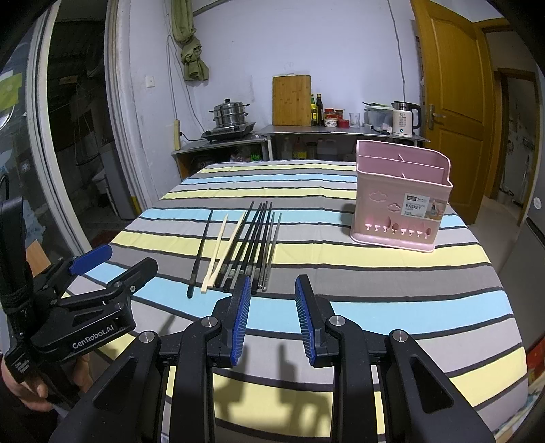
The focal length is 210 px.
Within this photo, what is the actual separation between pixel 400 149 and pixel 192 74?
185.2cm

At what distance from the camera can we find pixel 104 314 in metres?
0.088

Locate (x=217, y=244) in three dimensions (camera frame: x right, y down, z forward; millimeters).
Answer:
(-88, 25, 334)

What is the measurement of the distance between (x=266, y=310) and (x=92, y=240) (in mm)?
2541

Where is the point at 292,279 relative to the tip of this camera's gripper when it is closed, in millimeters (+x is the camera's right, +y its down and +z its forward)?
(26, 28, 126)

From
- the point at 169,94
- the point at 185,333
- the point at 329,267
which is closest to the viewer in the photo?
the point at 185,333

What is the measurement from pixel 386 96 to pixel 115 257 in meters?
1.946

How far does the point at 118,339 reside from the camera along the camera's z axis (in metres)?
0.188

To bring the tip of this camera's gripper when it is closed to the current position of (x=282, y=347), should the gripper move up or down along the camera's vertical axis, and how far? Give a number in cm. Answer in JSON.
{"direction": "down", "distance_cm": 7.9}

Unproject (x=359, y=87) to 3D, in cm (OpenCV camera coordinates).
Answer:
(71.7, -113.9, 129.9)

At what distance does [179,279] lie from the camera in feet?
0.898

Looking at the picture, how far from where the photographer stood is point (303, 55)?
4.089 feet

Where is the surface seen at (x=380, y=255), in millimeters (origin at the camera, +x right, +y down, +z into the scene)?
(156, 38, 269)

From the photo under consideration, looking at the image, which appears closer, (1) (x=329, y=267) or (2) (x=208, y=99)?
(1) (x=329, y=267)

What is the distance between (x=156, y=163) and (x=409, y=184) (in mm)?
1497

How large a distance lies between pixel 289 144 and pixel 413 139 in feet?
3.079

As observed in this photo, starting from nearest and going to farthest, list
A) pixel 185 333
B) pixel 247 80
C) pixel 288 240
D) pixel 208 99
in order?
1. pixel 185 333
2. pixel 288 240
3. pixel 247 80
4. pixel 208 99

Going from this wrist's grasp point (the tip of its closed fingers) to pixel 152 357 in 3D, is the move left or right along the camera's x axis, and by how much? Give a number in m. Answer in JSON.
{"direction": "left", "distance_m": 0.043}

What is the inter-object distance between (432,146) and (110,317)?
1752 mm

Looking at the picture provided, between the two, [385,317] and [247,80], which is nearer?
[385,317]

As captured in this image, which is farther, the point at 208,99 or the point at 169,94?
the point at 208,99

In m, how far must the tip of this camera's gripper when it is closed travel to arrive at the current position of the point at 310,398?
0.114

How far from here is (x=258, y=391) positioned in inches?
5.71

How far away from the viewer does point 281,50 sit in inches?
49.41

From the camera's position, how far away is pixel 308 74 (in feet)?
4.389

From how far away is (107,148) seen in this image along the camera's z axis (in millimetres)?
1410

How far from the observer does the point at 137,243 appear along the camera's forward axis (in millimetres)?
362
